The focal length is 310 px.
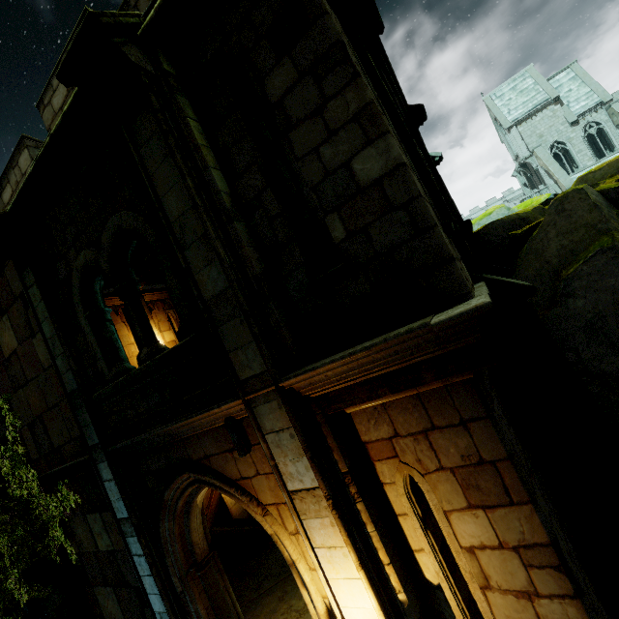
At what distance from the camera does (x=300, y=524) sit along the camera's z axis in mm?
3297

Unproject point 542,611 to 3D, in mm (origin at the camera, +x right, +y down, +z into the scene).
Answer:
(2059, 2676, 2740)

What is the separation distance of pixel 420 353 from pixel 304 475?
177 cm

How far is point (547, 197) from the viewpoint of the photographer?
1166 centimetres

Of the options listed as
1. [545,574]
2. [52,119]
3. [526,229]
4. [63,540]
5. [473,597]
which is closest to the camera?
[545,574]

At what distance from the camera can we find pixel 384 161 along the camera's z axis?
2.75 m

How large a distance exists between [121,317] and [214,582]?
10.4m

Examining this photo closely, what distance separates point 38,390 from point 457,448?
7840 millimetres

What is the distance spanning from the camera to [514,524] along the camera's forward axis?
274cm

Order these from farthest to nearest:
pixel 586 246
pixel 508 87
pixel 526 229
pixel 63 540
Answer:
1. pixel 508 87
2. pixel 526 229
3. pixel 586 246
4. pixel 63 540

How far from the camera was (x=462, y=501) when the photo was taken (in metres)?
2.92

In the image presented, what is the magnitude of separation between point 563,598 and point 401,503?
1.41 m

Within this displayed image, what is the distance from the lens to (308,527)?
3287mm

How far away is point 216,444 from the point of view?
404 cm

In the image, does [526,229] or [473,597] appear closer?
[473,597]

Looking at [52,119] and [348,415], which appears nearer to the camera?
[348,415]

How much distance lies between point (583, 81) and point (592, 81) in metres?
0.84

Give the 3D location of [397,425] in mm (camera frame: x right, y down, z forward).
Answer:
(887, 1158, 3102)

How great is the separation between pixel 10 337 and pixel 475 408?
884 cm

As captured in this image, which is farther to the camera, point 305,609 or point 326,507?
point 305,609

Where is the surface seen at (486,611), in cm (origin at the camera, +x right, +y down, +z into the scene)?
(169, 289, 296)

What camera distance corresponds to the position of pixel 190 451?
430 cm

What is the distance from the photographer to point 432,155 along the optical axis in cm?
1066
